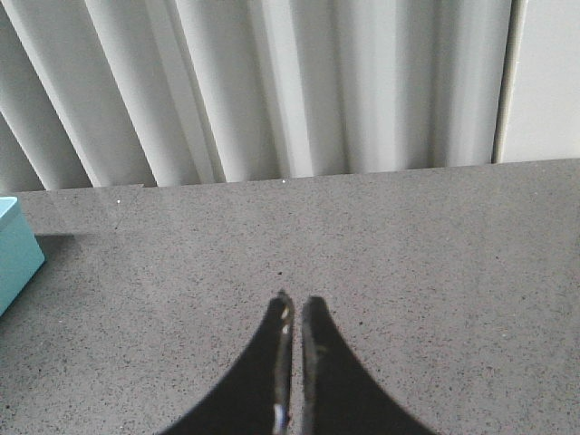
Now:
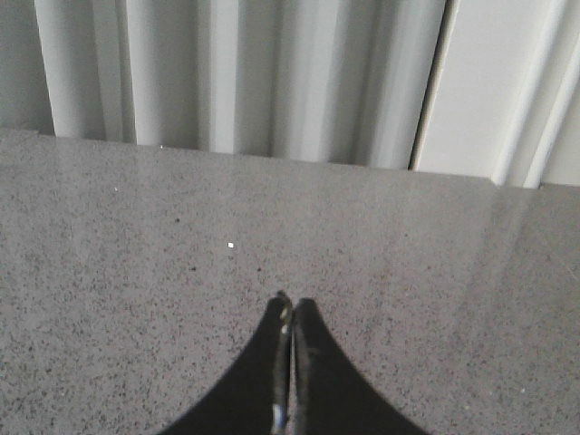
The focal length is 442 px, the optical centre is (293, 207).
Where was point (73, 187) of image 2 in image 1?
[187, 248]
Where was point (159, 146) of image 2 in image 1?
[246, 180]
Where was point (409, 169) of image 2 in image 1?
[492, 162]
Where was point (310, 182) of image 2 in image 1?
[392, 202]
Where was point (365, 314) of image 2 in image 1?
[465, 363]
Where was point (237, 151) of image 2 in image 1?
[316, 174]
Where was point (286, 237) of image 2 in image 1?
[379, 278]
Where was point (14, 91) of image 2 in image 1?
[116, 155]
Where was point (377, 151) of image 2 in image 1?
[456, 151]
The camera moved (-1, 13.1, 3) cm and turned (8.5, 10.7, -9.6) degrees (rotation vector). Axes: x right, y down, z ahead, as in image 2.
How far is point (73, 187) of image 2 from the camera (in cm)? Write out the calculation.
Same point in image 1: (187, 248)
Lens distortion: small
With the camera's turn undone = (187, 248) rotated by (-8.5, -10.7, 9.6) degrees = (79, 293)
Disparity in y = 293 - 187 = 106 px
Pixels from centre = 293 - 207 = 86 px
Depth = (focal length * move down - pixels from centre * move ahead) / disparity = (442 * 13.1 - 86 * 3) / 106 = (5790.2 - 258) / 106 = 5532.2 / 106 = 52.2 cm
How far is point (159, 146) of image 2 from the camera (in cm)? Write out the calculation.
Same point in image 1: (246, 180)
Lens distortion: small
With the camera's turn undone = (246, 180) rotated by (-8.5, -10.7, 9.6) degrees = (160, 231)
Disparity in y = 231 - 146 = 85 px
Pixels from centre = 231 - 207 = 24 px
Depth = (focal length * move down - pixels from centre * move ahead) / disparity = (442 * 13.1 - 24 * 3) / 85 = (5790.2 - 72) / 85 = 5718.2 / 85 = 67.3 cm
